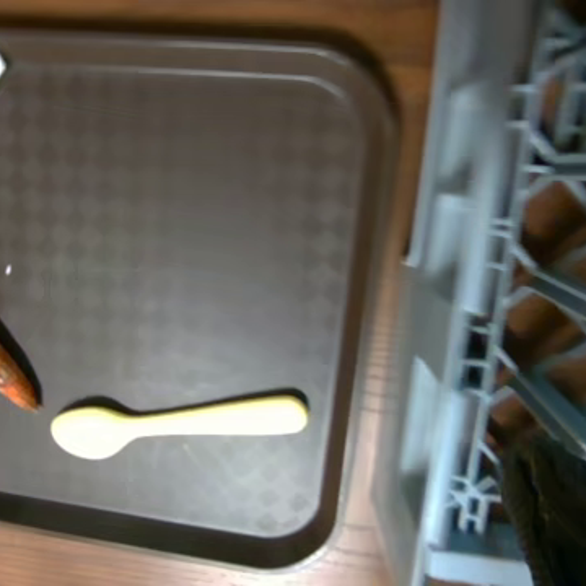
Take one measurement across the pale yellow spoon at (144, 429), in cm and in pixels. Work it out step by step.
Physical span ≈ 15.8 cm
Opposite edges: (53, 435), (306, 420)
Span in pixels = √((306 - 53)² + (435 - 420)²) = 253 px
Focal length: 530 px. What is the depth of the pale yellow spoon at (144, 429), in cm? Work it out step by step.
Distance = focal length · physical span / span in pixels = 530 · 15.8 / 253 = 33.1 cm
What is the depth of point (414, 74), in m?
0.259
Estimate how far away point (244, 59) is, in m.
0.266
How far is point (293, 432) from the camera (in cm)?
30.4
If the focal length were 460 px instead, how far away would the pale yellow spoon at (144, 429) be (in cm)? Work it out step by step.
Distance = focal length · physical span / span in pixels = 460 · 15.8 / 253 = 28.7 cm
